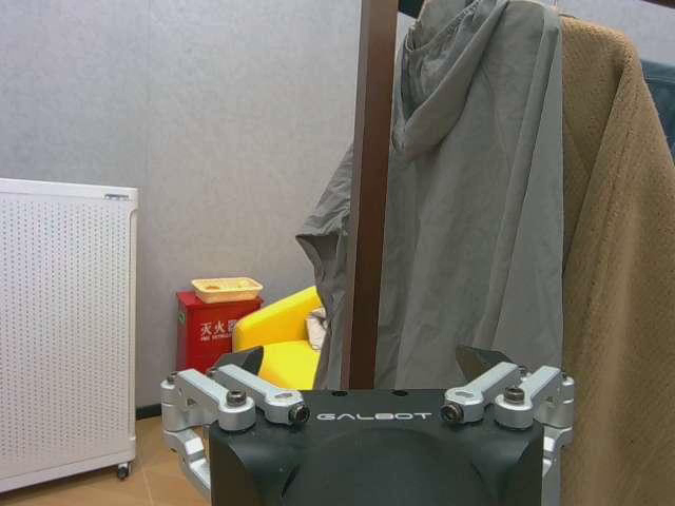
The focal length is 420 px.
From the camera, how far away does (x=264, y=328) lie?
186.1 centimetres

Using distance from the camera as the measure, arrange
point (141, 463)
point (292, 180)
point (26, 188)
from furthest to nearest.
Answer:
point (292, 180) > point (141, 463) > point (26, 188)

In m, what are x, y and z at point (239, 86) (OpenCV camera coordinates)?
(-0.483, -0.833, 2.000)

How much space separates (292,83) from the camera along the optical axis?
7.025 ft

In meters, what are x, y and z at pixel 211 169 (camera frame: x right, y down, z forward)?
(-0.615, -0.431, 1.986)

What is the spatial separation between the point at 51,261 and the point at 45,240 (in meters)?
0.072

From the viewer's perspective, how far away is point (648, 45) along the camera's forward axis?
1.554 metres

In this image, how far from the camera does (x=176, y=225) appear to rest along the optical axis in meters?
1.943

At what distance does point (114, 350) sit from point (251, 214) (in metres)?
0.919

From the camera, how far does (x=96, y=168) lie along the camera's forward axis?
1.730 m

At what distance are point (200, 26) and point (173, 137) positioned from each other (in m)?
0.518

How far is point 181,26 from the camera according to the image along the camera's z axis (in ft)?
5.978

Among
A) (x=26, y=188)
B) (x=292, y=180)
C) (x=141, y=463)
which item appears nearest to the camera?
(x=26, y=188)

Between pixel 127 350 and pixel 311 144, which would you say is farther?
pixel 311 144

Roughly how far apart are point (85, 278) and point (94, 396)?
44.2 cm

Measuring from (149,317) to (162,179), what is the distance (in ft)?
2.123

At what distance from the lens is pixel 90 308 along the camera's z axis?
56.80 inches

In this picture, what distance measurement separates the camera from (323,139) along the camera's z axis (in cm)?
227.6

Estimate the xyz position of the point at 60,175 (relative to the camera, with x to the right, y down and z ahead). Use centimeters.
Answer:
(-111.5, -33.4, 164.3)

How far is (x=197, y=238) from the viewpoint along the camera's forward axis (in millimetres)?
2008

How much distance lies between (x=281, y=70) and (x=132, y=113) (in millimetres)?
755

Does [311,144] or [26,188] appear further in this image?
[311,144]

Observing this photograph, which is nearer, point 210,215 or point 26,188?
point 26,188
